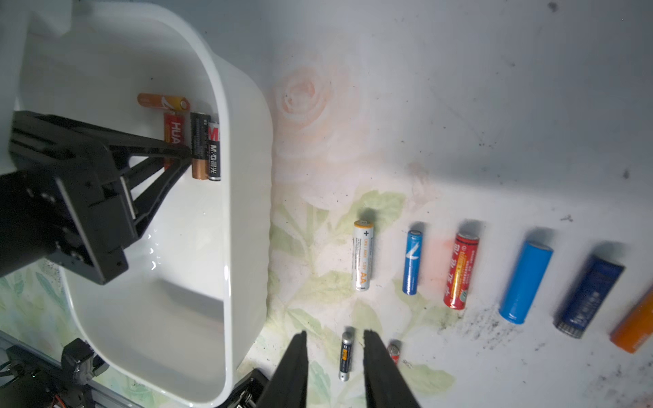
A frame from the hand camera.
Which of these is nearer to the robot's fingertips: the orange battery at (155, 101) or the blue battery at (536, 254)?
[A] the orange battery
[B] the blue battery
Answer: [B]
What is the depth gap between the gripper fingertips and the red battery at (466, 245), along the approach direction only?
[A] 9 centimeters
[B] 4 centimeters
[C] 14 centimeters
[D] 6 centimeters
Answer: [D]
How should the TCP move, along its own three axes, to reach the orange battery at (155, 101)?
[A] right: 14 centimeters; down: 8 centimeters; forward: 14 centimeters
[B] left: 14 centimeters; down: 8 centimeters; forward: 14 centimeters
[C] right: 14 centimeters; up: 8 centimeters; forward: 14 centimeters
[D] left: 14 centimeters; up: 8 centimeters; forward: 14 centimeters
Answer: [D]
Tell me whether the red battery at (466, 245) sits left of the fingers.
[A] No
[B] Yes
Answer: [A]
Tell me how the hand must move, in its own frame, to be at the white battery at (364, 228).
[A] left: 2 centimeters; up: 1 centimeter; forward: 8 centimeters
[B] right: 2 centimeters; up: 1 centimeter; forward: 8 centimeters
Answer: [B]
